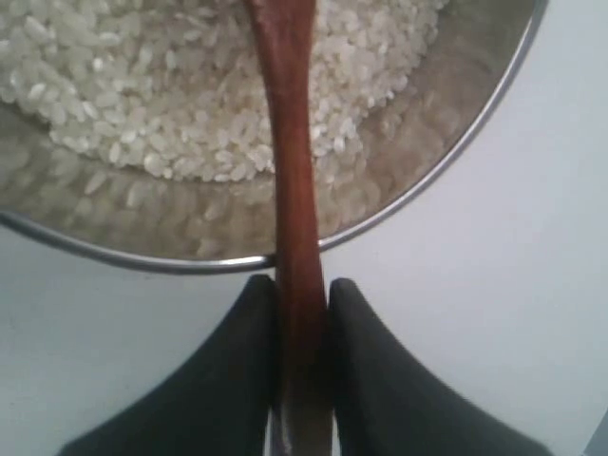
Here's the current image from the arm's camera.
- the surface at (533, 117) depth from viewpoint: 215mm.
- distance from the surface at (533, 117) to the surface at (175, 395): 203mm.
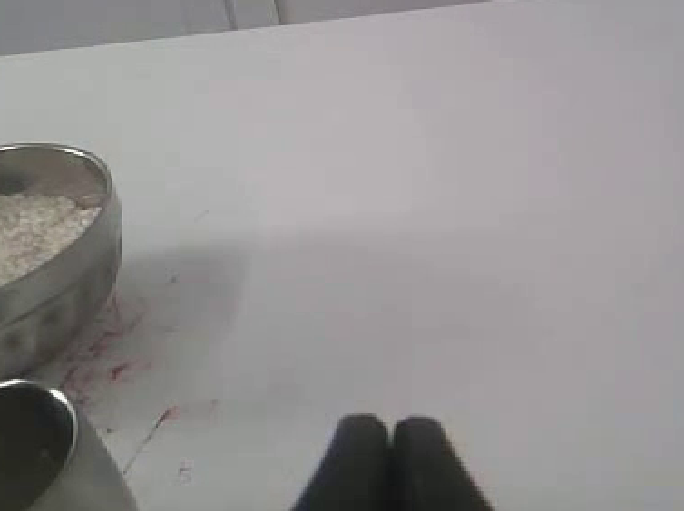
- the surface at (550, 133) depth from viewpoint: 518mm.
- distance from the surface at (550, 133) to the surface at (343, 156): 123mm.
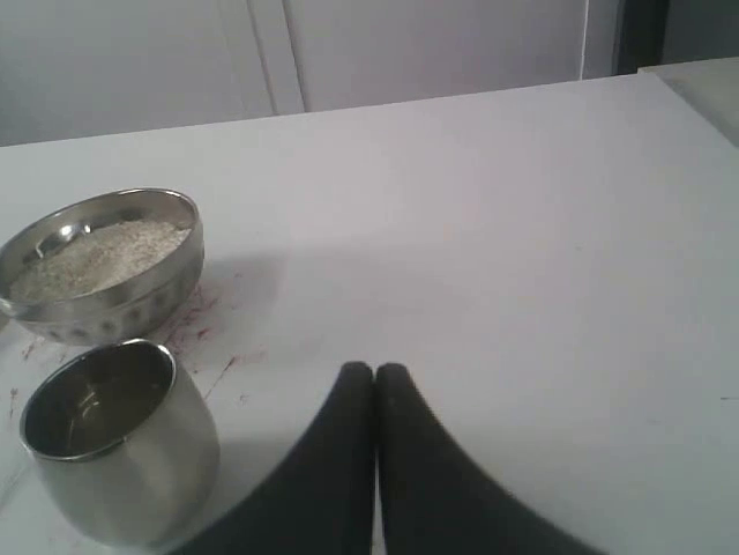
- the surface at (587, 355) depth from viewpoint: 336mm.
- distance from the surface at (677, 187) to the surface at (521, 160): 136mm.
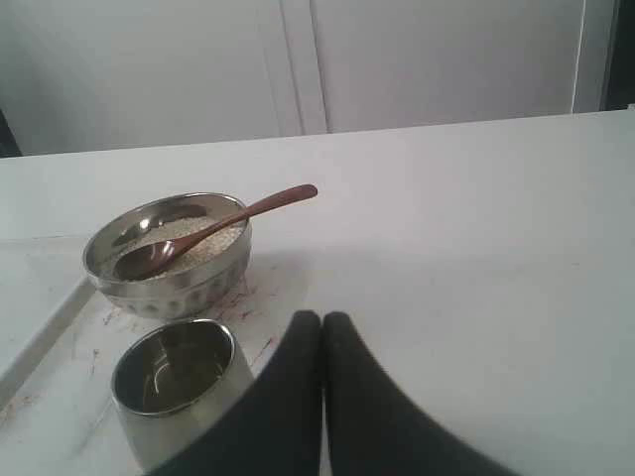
- the surface at (485, 16) depth from viewpoint: 1032mm.
- distance from the surface at (411, 202) to the surface at (624, 75): 767mm.
